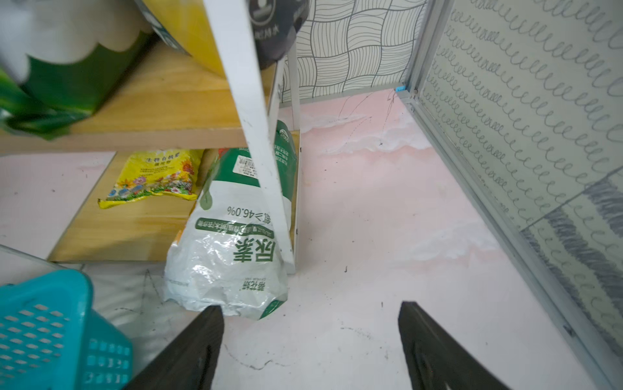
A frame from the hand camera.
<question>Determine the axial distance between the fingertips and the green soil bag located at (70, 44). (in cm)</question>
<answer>About 5 centimeters, forward only.</answer>
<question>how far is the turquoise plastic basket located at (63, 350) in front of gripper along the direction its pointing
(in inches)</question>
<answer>1 inch or so.</answer>
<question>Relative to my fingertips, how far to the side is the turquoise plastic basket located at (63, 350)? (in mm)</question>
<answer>Maybe 167 millimeters to the left.</answer>
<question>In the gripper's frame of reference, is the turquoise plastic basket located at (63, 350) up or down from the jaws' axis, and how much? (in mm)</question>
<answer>It's 68 millimeters down.</answer>
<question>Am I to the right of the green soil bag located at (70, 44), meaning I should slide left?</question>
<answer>Yes.</answer>
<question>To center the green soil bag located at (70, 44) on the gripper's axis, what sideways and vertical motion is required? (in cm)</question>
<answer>It's 11 centimeters to the left and 10 centimeters up in the gripper's frame.</answer>
